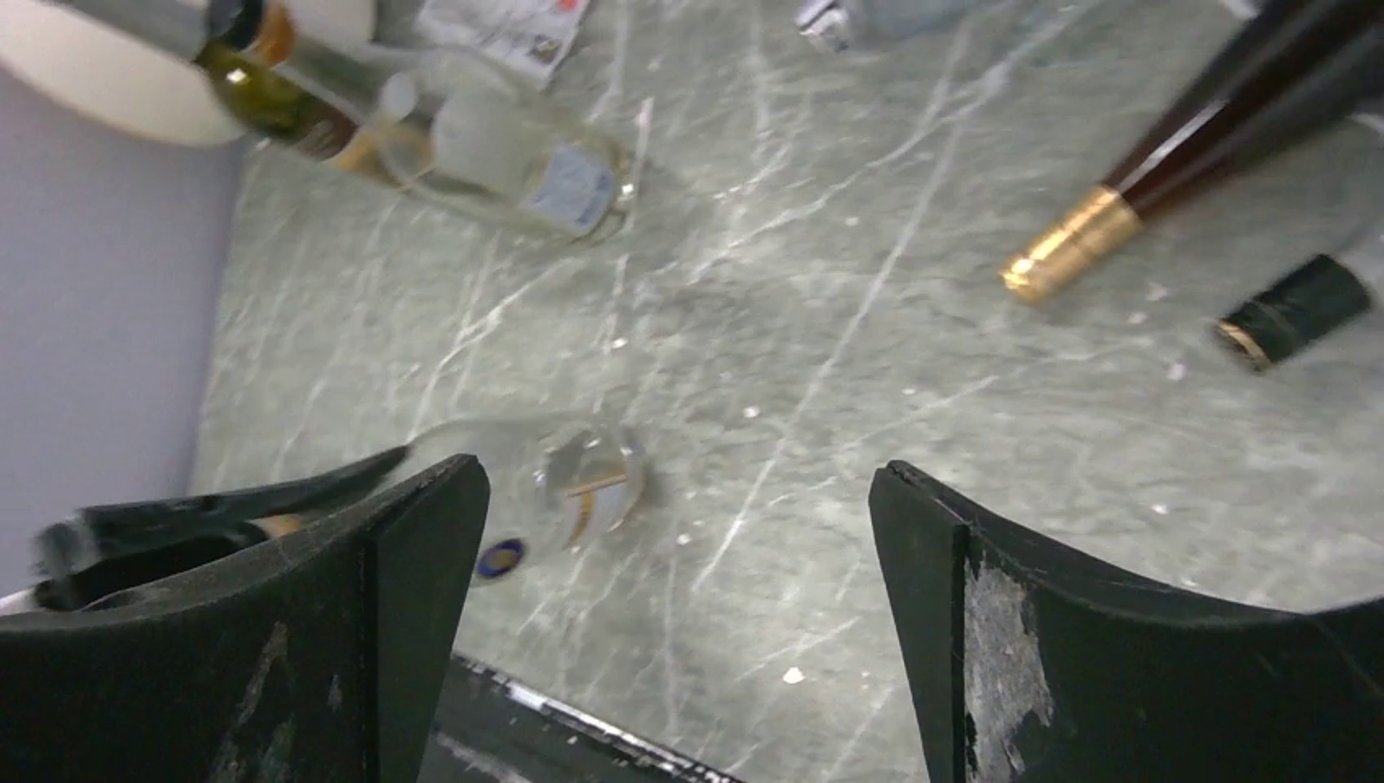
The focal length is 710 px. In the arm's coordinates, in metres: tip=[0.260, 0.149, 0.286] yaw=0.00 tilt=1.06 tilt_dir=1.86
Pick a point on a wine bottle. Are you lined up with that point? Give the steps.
Wine bottle: at (1329, 292)
Spot straight below the gripper: (925, 476)
Offset right in the picture ≈ 0.168 m
Offset up in the picture ≈ 0.070 m
Picture right, in the arm's axes = (cos(yaw), sin(yaw)) = (cos(0.00), sin(0.00)) = (1.000, 0.000)
Picture up, in the arm's axes = (-sin(yaw), cos(yaw)) = (0.000, 1.000)
Move = offset right × picture right + offset up × picture up = 0.168 × (1.000, 0.000) + 0.070 × (0.000, 1.000) = (0.168, 0.070) m
Goal = tip + move = (0.260, 0.149) + (0.168, 0.070) = (0.428, 0.219) m
Distance to move = √(0.168² + 0.070²) = 0.182 m
Lined up (within 0.02 m)? 0.182 ≥ 0.02, so no
